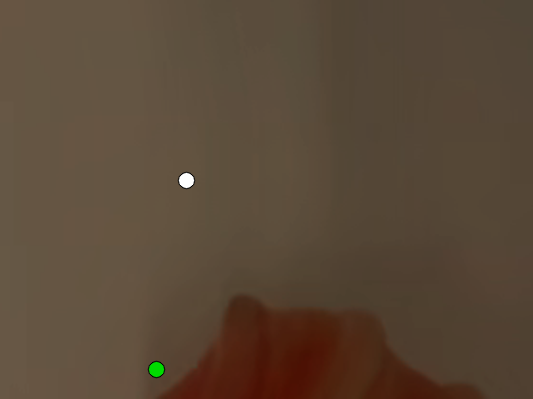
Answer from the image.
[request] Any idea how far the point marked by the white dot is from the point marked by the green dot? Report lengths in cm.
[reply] 3.4
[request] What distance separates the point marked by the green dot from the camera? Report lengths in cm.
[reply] 20.2
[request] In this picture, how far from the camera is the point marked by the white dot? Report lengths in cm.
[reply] 20.8
